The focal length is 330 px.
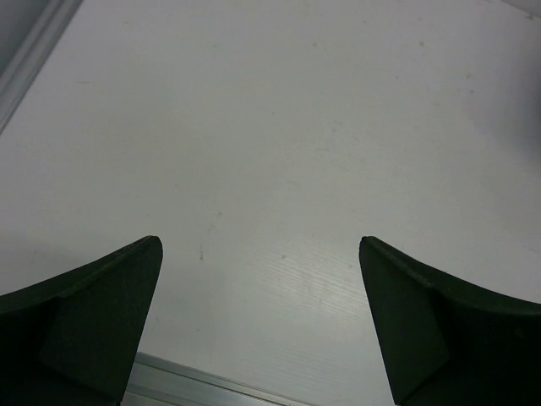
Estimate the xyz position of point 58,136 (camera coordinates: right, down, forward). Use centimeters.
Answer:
(-25.1, -8.3, 38.3)

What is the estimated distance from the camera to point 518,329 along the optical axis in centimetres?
5.4

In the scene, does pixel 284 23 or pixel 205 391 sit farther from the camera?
pixel 284 23

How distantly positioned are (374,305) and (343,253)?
0.961 feet

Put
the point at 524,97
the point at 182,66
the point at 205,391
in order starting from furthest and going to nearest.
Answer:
the point at 524,97
the point at 182,66
the point at 205,391

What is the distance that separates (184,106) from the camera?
1.386ft

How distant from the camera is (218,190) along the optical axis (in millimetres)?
405

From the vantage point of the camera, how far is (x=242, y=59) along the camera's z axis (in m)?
0.456

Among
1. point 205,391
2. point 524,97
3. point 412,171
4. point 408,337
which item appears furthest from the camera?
point 524,97

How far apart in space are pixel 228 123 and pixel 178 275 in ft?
0.658

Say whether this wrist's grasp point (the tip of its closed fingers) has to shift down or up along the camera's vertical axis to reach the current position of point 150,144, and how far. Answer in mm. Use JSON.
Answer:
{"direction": "up", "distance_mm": 94}

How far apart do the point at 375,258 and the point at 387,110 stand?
1.357ft

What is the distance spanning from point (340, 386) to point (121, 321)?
1.120 ft

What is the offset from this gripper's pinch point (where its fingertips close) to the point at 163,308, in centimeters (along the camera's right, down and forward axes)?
(-11.5, 9.5, 21.3)

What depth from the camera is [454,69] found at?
533mm

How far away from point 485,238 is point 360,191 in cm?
19.6

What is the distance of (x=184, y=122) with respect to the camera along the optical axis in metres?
0.417

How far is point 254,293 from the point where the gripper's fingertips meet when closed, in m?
0.250

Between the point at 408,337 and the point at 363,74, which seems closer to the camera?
the point at 408,337

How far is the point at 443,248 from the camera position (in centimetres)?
44.7

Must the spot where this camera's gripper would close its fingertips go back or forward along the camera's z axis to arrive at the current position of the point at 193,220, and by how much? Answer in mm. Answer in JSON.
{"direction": "forward", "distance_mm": 242}

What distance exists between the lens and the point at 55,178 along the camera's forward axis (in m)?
0.372

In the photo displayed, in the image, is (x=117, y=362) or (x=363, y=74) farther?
(x=363, y=74)

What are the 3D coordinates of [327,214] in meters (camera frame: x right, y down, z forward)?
(0.071, 0.009, 0.426)

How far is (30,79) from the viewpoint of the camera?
394mm

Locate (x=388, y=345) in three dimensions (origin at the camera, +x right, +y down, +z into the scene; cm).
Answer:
(4.1, 4.8, 11.5)

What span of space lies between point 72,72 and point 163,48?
0.116 meters
